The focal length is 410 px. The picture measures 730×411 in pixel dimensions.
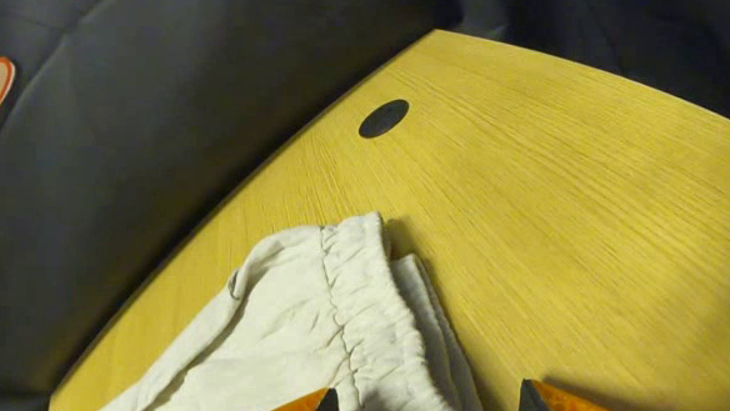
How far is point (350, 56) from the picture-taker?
457 mm

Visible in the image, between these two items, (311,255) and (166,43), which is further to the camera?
(166,43)

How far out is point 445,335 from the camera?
0.571 ft

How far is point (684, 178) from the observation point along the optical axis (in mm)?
154

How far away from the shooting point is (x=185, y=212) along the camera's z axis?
491 mm

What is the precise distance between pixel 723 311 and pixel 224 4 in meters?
0.50

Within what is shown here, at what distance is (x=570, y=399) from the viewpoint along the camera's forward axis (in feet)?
0.36

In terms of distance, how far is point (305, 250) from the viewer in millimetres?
246

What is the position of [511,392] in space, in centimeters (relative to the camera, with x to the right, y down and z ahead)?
(6.0, 9.0, 14.5)

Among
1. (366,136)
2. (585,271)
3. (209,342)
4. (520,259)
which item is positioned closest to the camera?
(585,271)

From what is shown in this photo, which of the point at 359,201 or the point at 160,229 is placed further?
the point at 160,229

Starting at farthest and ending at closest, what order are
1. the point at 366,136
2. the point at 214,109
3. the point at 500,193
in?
the point at 214,109 > the point at 366,136 > the point at 500,193

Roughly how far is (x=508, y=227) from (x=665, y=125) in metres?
0.12

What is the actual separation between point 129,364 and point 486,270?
45.1 cm

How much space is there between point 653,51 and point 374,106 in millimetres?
438

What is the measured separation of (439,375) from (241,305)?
0.17 metres

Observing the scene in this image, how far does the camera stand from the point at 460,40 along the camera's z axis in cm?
40.1

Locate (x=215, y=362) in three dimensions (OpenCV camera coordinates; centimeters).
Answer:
(-11.6, 13.0, 26.5)

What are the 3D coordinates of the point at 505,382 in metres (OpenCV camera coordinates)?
(0.059, 0.087, 0.150)

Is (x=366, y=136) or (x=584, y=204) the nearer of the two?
(x=584, y=204)

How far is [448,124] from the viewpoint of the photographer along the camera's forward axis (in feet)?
1.00

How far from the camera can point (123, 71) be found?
14.50 inches

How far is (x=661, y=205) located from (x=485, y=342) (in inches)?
4.52
